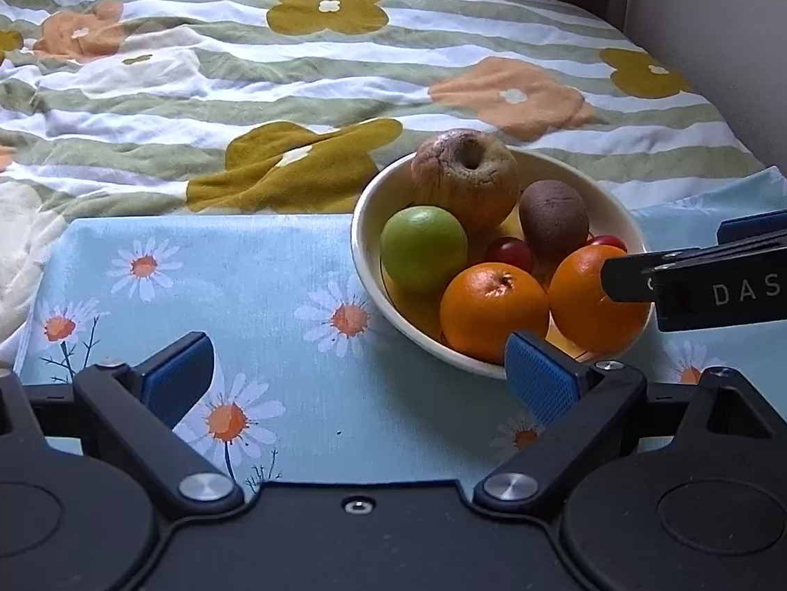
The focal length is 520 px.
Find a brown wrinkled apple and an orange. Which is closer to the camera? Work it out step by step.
Brown wrinkled apple: pixel (464, 170), depth ≈ 31.4 cm
Orange: pixel (488, 302), depth ≈ 25.4 cm
Depths: 25.4 < 31.4
Closer: orange
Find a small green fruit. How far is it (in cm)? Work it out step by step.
Pixel: (422, 239)
Endpoints: (423, 206), (423, 292)
Size in pixels = 292 − 206 = 86 px
Real size ≈ 5.0 cm
Depth = focal length × real size / size in pixels = 520 × 5.0 / 86 = 30.2 cm
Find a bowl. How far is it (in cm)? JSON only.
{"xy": [387, 195], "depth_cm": 34.6}
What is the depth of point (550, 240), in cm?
31.9
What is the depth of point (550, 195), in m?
0.332
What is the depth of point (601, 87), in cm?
90.7
